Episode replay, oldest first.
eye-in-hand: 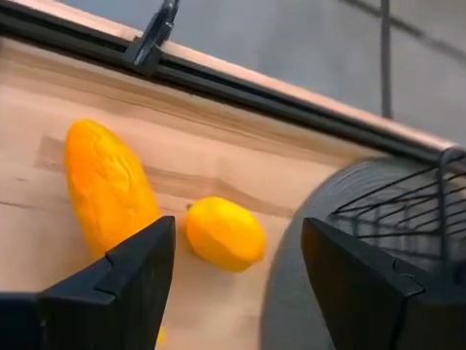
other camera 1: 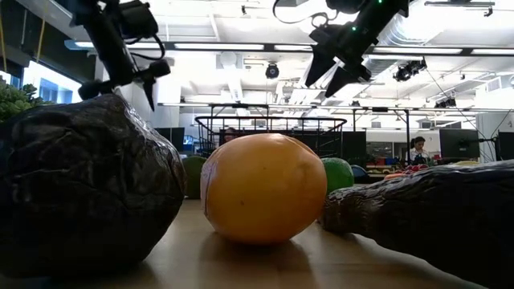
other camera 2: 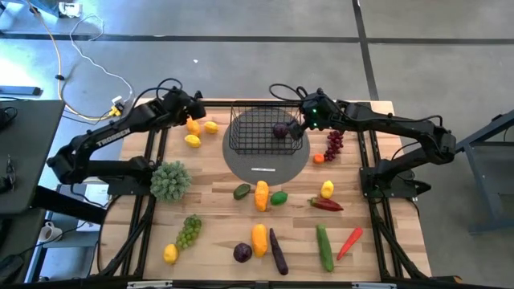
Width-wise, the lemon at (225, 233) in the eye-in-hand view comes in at 64 millimeters.
